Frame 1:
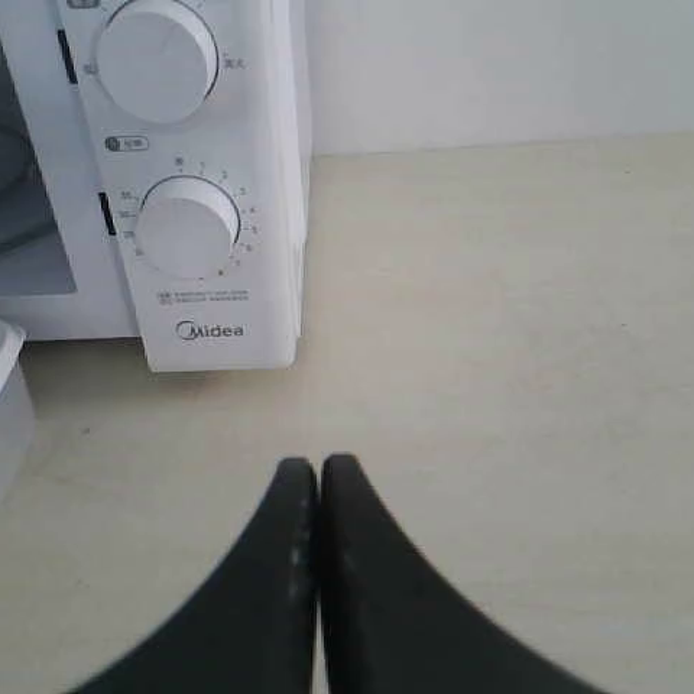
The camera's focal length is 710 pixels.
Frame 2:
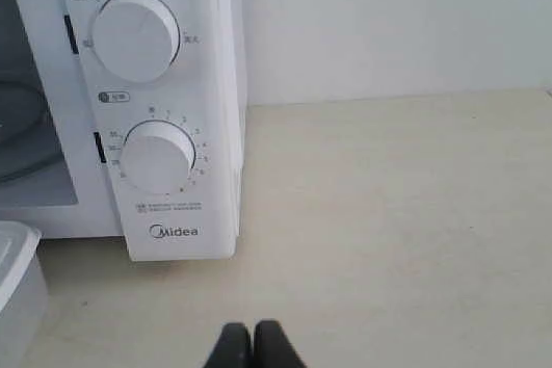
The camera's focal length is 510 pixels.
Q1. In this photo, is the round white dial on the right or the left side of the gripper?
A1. left

